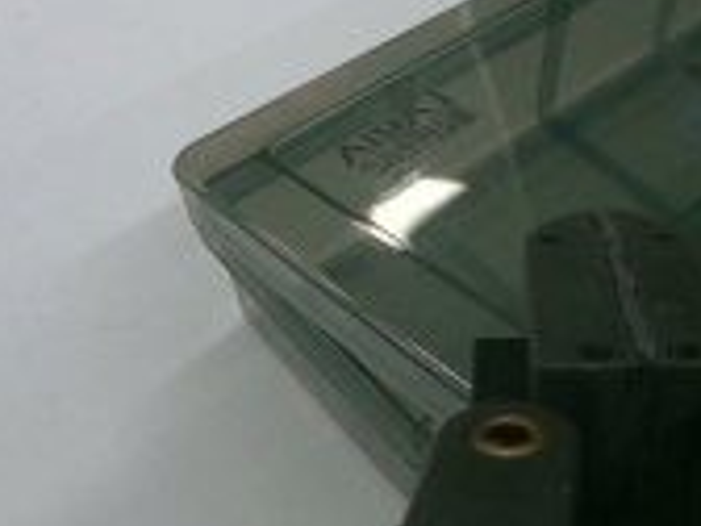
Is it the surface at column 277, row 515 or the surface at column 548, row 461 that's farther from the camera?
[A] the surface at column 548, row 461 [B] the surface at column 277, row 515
[B] the surface at column 277, row 515

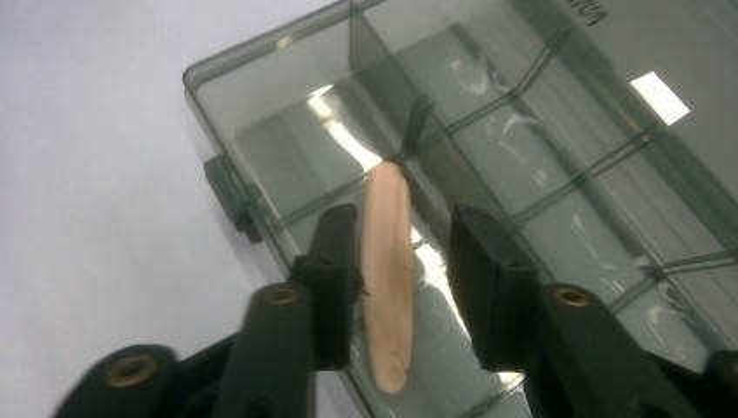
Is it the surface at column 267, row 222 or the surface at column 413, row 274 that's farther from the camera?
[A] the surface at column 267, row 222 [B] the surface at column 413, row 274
[B] the surface at column 413, row 274

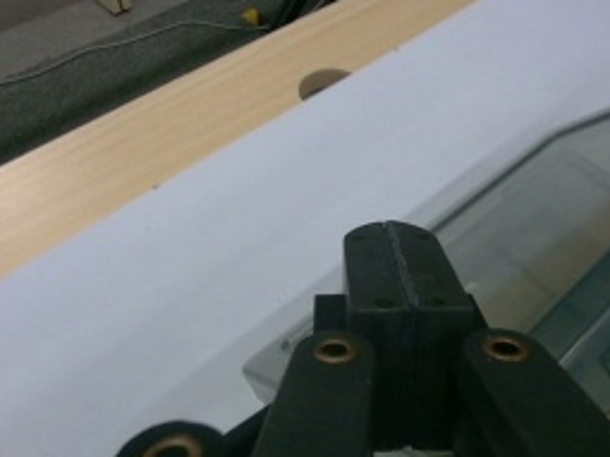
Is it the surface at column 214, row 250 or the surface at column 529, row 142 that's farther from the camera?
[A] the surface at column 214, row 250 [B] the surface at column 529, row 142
[B] the surface at column 529, row 142

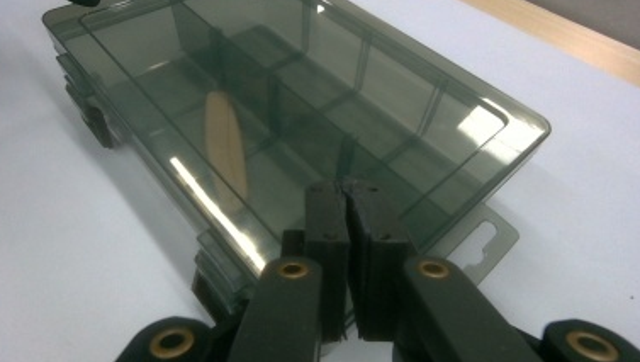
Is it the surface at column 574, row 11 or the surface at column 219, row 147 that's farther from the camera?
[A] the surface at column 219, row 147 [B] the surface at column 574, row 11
[B] the surface at column 574, row 11

